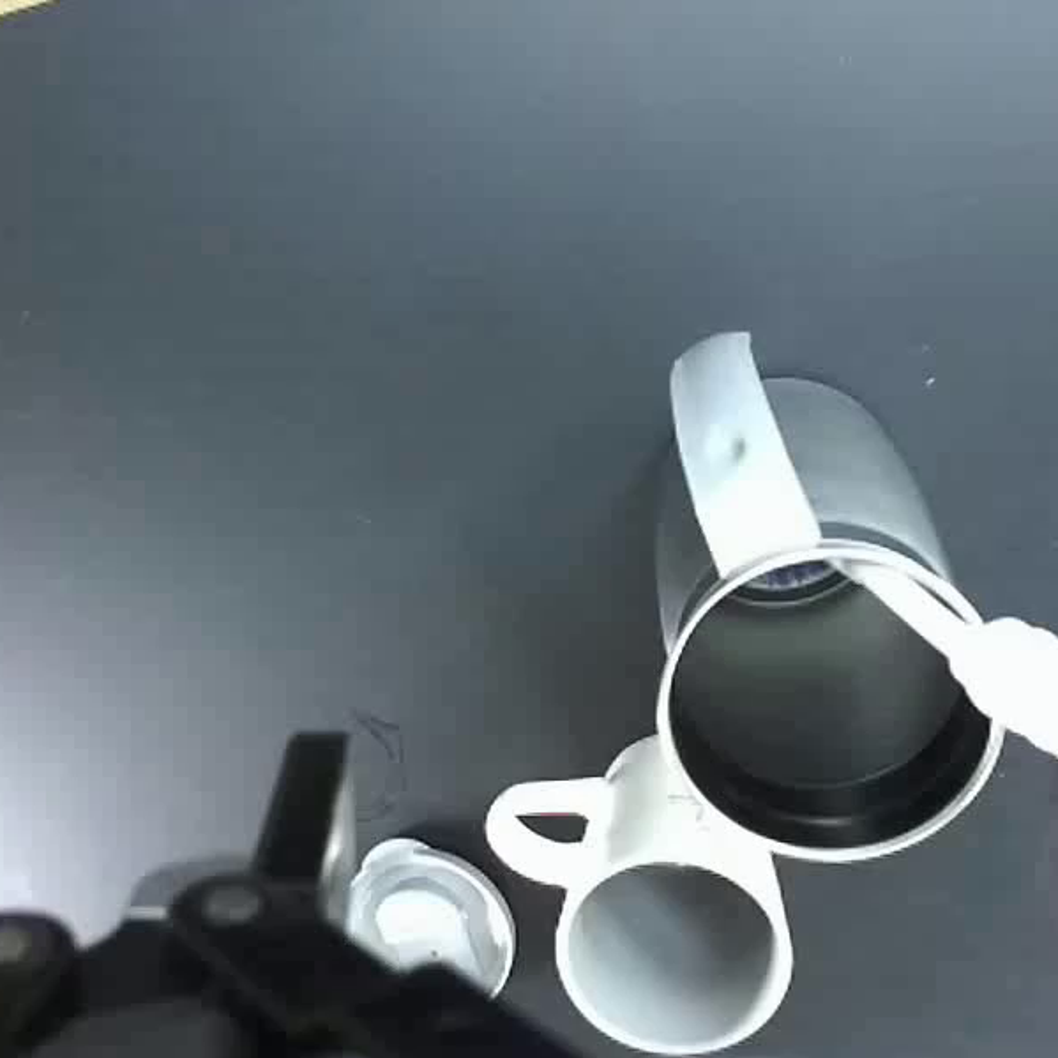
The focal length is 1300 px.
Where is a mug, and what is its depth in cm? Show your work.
Position in the image: (672, 921)
Edges: (592, 777), (731, 1043)
Size in pixels = √((731 - 592)² + (1043 - 777)²) = 300 px
Real size ≈ 12.5 cm
Depth = focal length · real size / size in pixels = 1300 · 12.5 / 300 = 54.2 cm
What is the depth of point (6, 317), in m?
0.564
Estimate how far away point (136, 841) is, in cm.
64.7
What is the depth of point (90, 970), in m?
0.113
